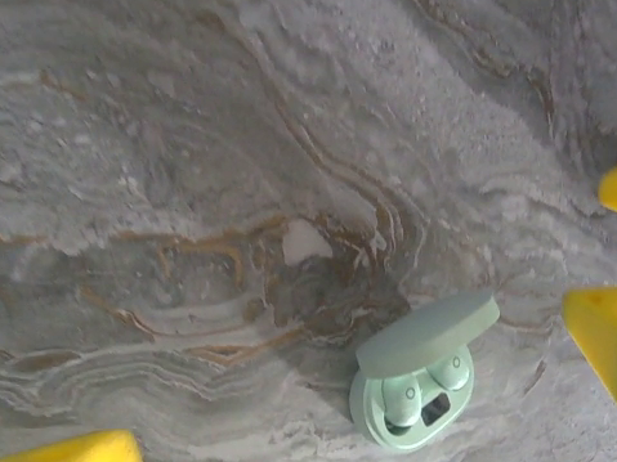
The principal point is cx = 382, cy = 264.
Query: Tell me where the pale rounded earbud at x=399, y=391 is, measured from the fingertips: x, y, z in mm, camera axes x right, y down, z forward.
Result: 5, 12, 95
